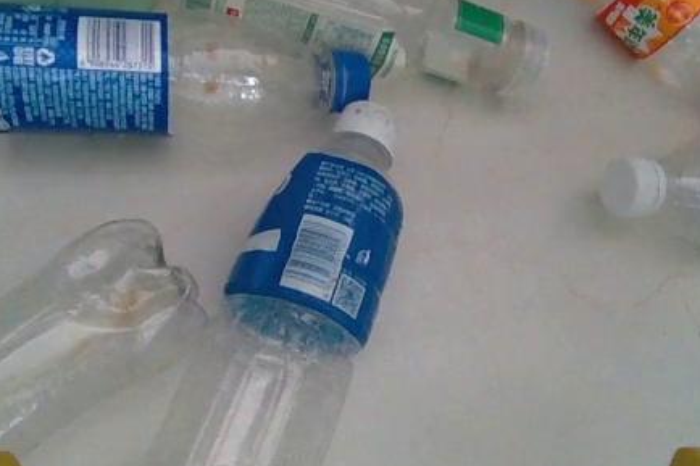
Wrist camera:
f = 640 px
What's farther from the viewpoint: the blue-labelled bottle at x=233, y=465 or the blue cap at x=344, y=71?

The blue cap.

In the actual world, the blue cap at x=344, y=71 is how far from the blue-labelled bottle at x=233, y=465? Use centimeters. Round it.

18 cm.

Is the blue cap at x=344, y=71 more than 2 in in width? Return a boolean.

False

